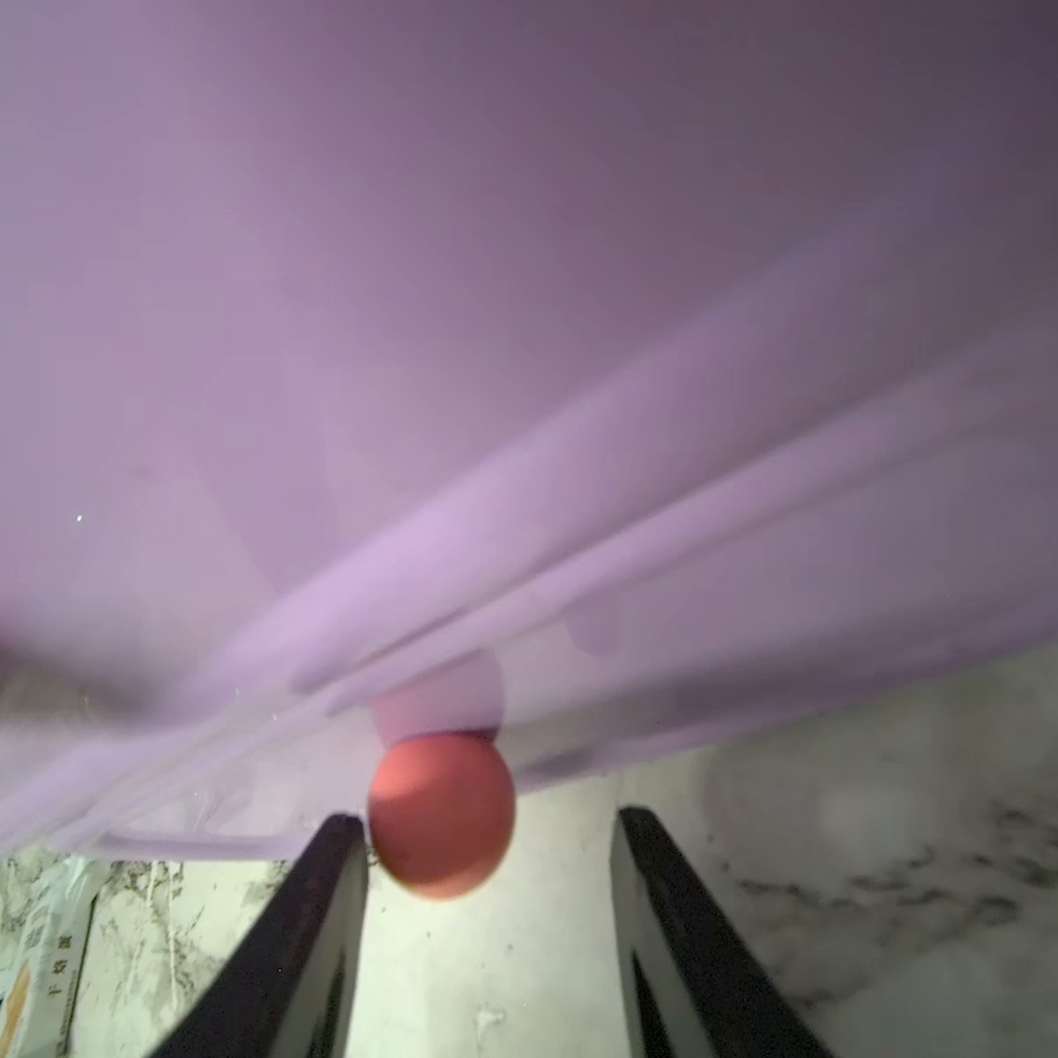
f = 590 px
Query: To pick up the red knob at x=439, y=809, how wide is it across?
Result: Roughly 0.022 m
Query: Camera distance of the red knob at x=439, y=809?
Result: Roughly 0.089 m
